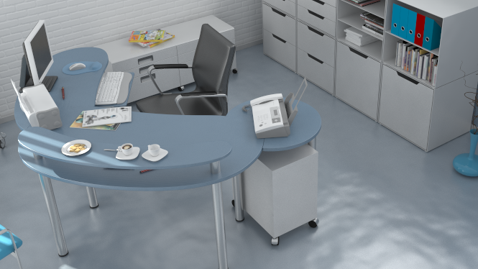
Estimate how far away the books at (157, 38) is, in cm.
577.8
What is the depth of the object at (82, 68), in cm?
471.5
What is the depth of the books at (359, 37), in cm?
552.1
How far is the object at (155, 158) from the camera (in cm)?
347.3
